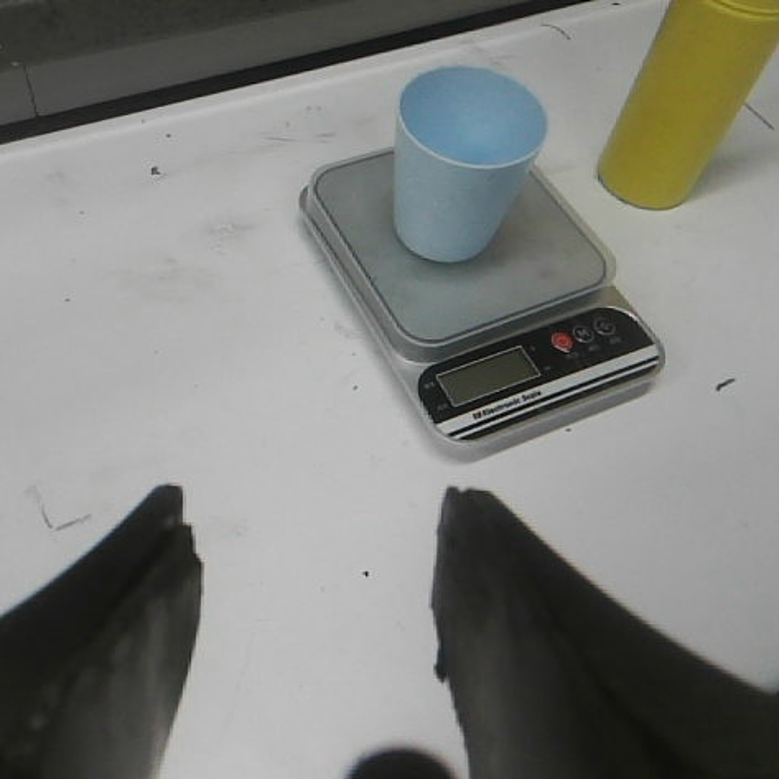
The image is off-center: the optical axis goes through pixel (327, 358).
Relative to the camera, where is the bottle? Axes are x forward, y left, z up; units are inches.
(17.5, -8.3, 6.7)
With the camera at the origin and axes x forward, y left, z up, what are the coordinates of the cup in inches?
(17.1, -3.0, 5.0)
